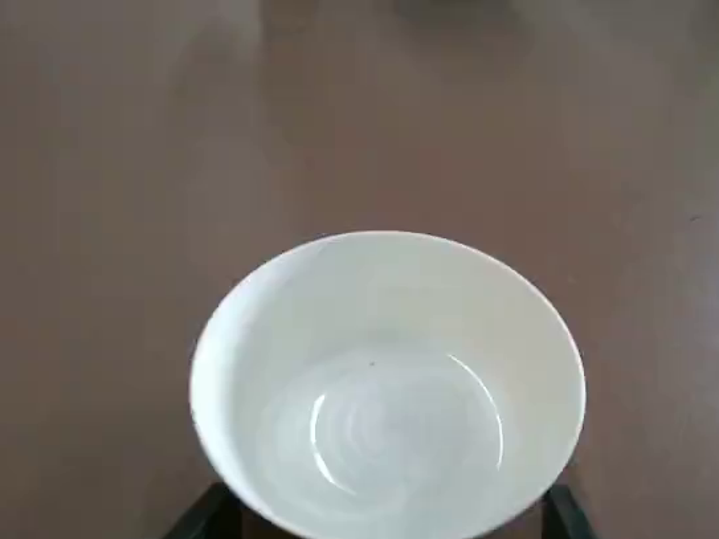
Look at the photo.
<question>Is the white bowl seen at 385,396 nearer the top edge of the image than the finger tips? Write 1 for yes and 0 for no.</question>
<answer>1.</answer>
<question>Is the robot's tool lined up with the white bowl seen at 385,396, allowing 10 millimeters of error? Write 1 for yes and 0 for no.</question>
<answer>0</answer>
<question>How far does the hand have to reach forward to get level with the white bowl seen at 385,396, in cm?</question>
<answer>Approximately 2.8 centimeters.</answer>
